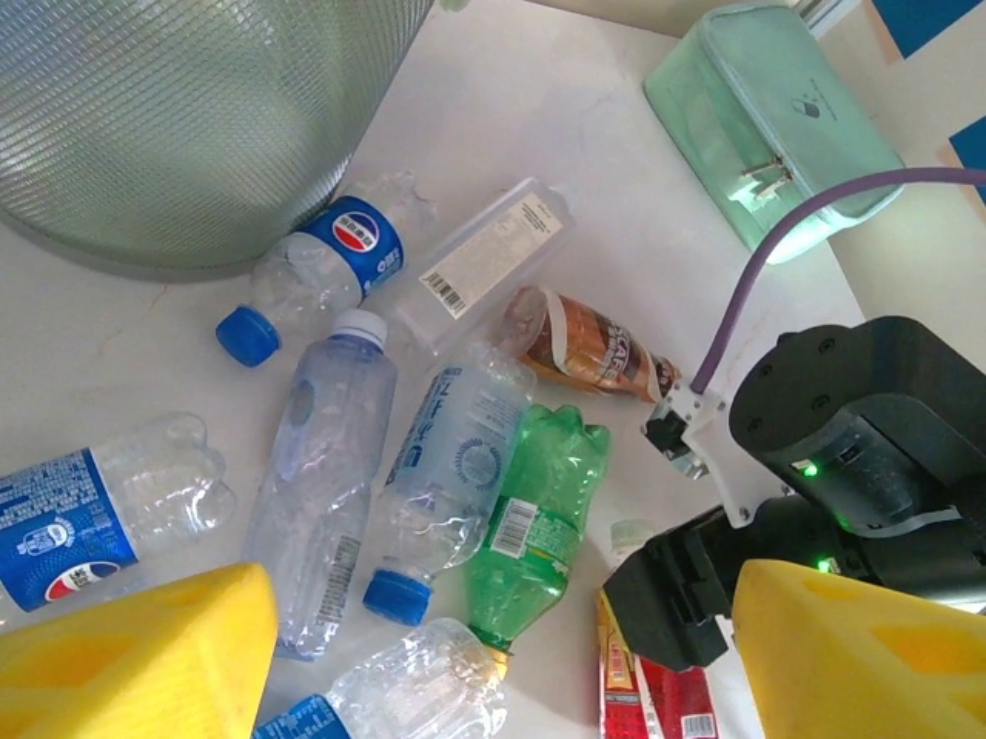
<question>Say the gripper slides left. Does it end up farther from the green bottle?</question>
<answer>Yes</answer>
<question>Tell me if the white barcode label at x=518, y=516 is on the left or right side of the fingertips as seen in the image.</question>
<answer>right</answer>
